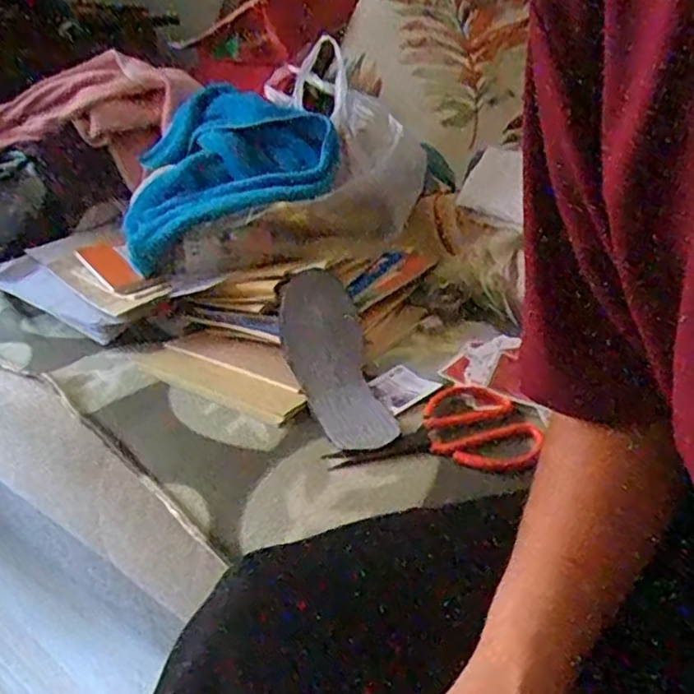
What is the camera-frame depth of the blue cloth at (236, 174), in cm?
78.7
